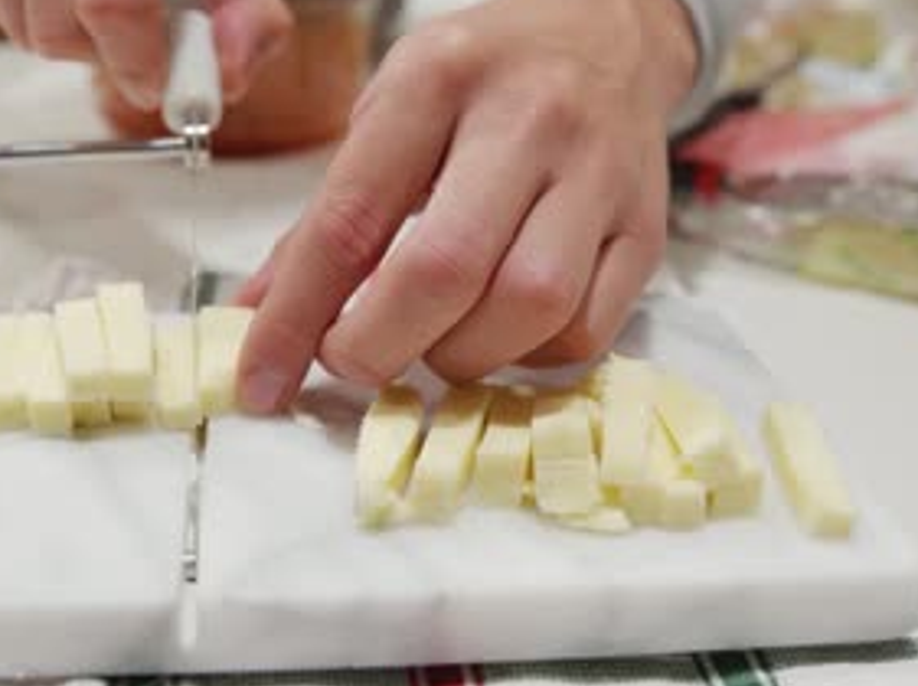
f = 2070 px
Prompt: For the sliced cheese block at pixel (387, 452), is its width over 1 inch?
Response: nope

